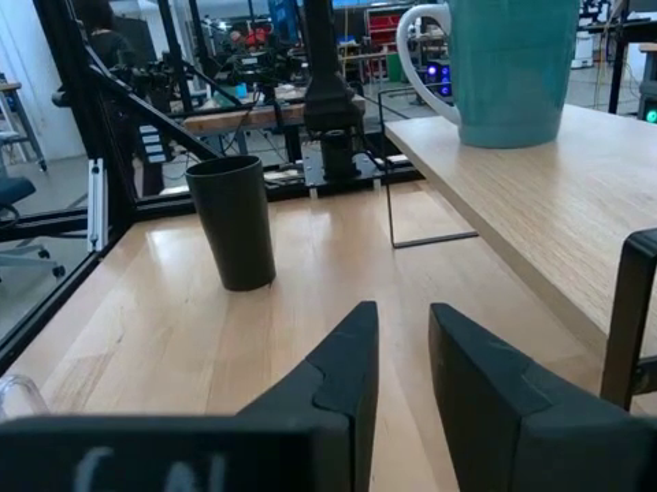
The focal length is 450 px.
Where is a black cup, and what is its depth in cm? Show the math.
Pixel: (232, 217)
Opposite edges: (221, 157), (242, 290)
Size in the image = √((242 − 221)² + (290 − 157)²) = 135 px
Real size ≈ 14.6 cm
Depth = focal length × real size / size in the image = 450 × 14.6 / 135 = 48.7 cm
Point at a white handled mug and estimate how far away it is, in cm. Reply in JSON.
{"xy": [505, 69], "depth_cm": 30.1}
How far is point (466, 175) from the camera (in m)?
0.270
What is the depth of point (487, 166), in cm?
28.3
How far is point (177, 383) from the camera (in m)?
0.344
